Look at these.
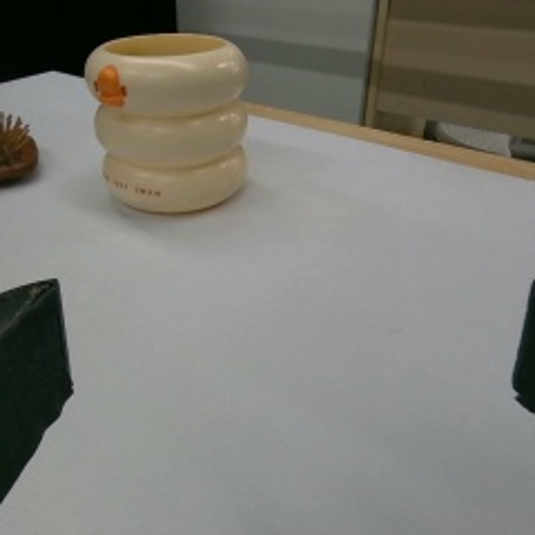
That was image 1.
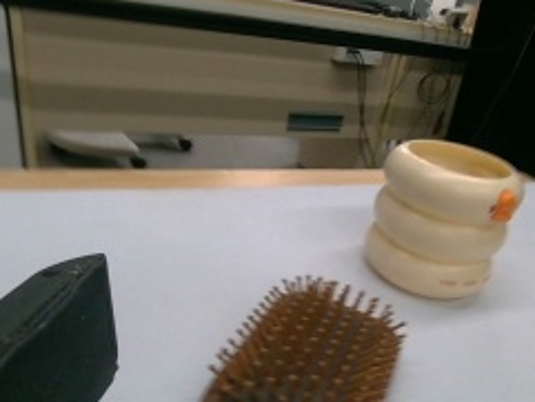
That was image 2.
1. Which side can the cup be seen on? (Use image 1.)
left
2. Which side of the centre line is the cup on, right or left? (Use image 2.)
right
